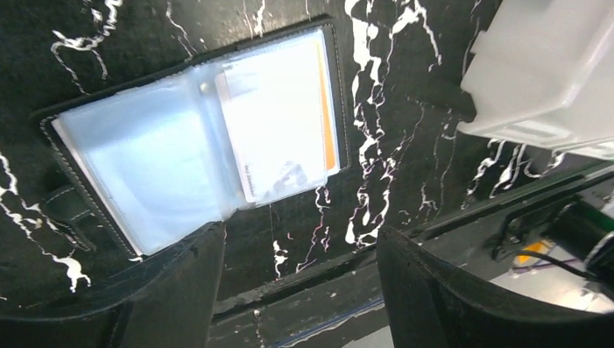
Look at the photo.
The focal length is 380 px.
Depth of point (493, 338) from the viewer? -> I'd say 0.059 metres.
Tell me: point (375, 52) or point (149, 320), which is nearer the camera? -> That would be point (149, 320).
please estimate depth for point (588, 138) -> I'd say 0.299 metres.
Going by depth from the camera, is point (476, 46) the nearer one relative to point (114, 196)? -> No
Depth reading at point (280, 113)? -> It's roughly 0.214 metres from the lens.
